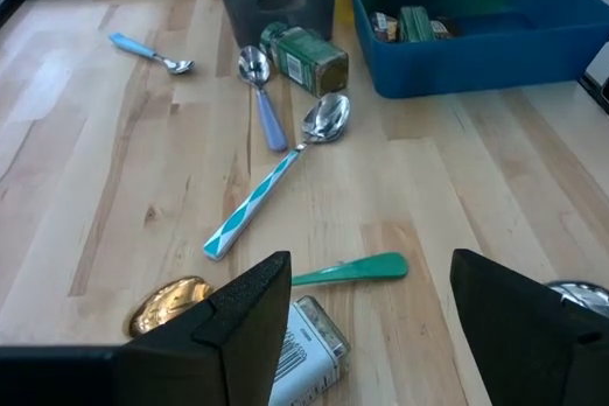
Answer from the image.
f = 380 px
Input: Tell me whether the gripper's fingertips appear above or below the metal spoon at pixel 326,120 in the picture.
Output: The gripper's fingertips appear below the metal spoon at pixel 326,120 in the picture.
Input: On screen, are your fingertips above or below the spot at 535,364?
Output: In the photo, the fingertips are above the spot at 535,364.
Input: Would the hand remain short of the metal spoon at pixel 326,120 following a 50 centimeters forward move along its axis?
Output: No
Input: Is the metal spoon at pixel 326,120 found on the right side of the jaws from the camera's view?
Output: No
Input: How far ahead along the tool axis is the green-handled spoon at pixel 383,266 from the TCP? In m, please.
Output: Looks like 0.143 meters.
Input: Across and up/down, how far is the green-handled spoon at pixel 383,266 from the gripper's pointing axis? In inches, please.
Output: The gripper should go 0.9 inches to the right and 3.3 inches down.
